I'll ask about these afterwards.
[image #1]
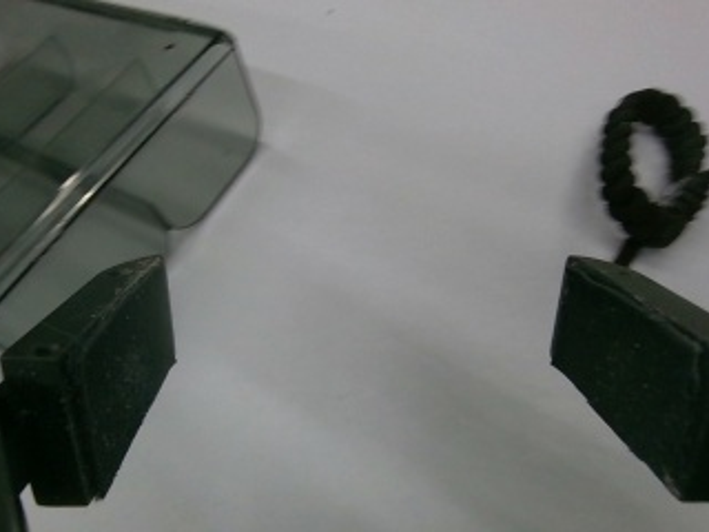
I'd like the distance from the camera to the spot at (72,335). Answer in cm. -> 6.6
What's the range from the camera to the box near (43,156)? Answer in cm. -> 18.3
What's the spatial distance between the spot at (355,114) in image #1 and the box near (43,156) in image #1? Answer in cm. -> 12.6
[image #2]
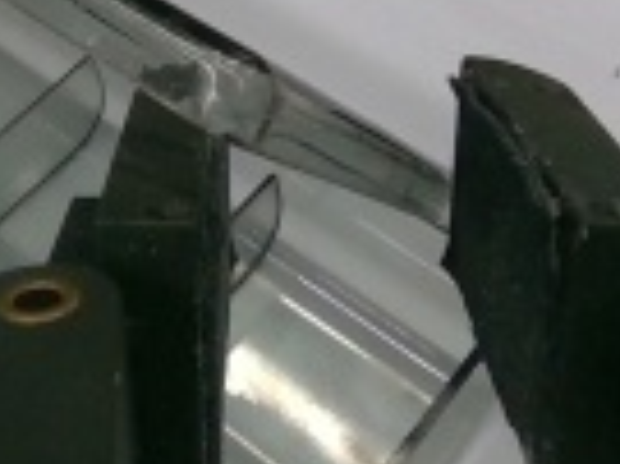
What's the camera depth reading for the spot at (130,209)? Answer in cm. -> 7.8
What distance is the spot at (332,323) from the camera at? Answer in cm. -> 22.5
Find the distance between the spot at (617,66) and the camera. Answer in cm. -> 25.9
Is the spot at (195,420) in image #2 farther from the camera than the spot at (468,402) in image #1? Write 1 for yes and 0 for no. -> 0
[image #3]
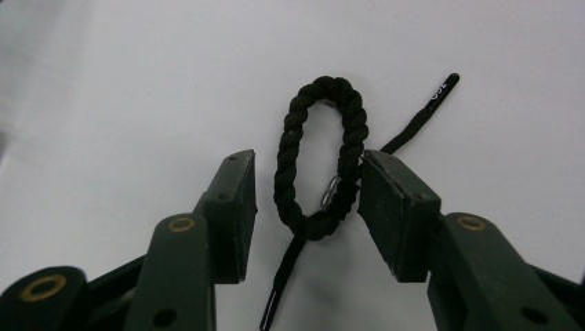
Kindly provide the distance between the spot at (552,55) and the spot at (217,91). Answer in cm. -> 13.3
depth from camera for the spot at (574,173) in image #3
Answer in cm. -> 10.7
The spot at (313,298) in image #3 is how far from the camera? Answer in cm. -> 11.6
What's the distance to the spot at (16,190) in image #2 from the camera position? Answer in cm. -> 25.0
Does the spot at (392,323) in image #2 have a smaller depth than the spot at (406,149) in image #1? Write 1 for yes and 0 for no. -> 0
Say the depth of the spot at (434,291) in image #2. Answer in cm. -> 22.8
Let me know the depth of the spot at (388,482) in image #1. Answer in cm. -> 13.0
